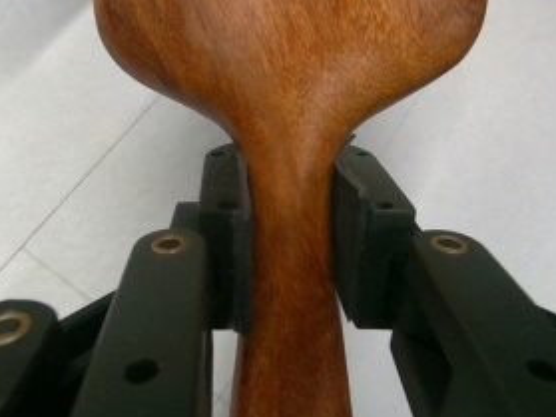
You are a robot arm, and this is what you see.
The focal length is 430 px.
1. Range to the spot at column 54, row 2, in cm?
It's 19.2 centimetres away.
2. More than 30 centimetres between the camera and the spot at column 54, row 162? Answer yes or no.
no
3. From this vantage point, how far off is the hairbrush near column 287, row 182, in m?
Roughly 0.092 metres from the viewpoint.
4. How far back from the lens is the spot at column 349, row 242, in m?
Somewhere near 0.087 metres.
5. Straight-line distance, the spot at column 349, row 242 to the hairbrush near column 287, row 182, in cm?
1.8 centimetres
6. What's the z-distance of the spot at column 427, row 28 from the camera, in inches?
Roughly 3.5 inches from the viewpoint.
